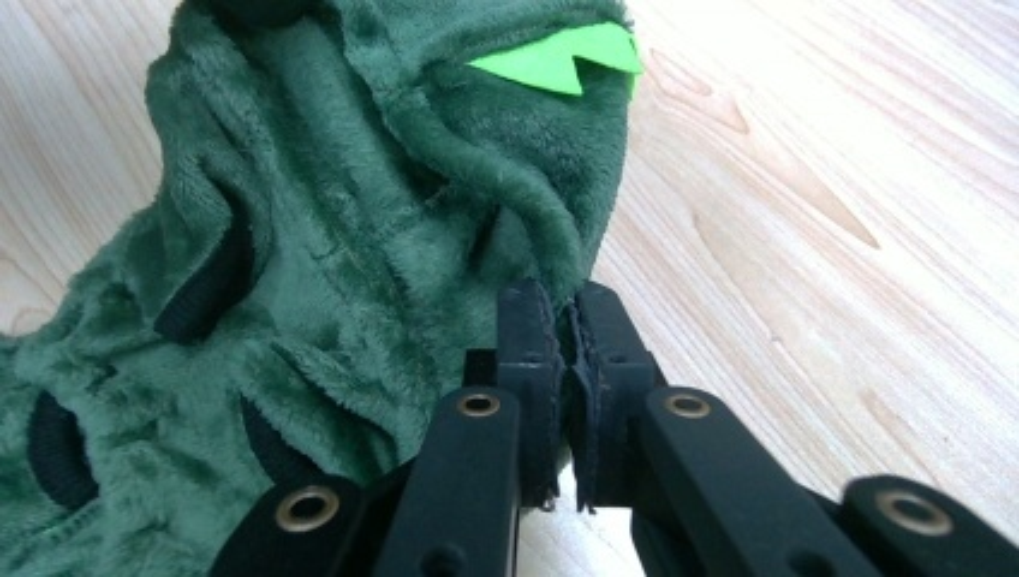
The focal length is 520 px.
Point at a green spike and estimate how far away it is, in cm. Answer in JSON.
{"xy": [537, 66], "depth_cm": 9.7}
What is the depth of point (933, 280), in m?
0.204
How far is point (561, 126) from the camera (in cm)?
9.7
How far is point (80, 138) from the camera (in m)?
0.227
